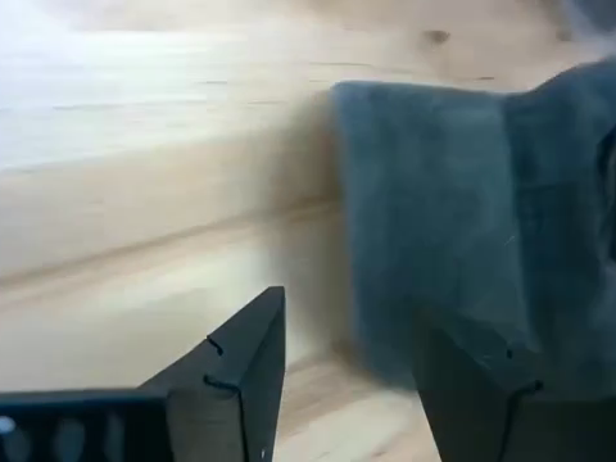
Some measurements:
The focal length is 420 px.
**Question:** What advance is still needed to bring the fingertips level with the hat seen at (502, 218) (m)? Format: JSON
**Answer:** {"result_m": 0.084}

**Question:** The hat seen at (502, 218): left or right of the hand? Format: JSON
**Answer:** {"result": "right"}

